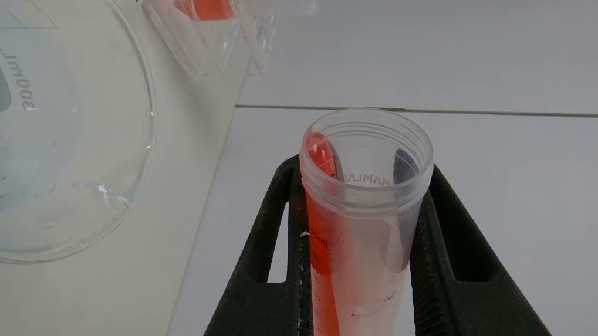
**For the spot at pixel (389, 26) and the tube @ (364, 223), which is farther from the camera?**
The spot at pixel (389, 26), I'd say.

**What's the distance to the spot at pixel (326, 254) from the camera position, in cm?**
Close to 14.7 cm.

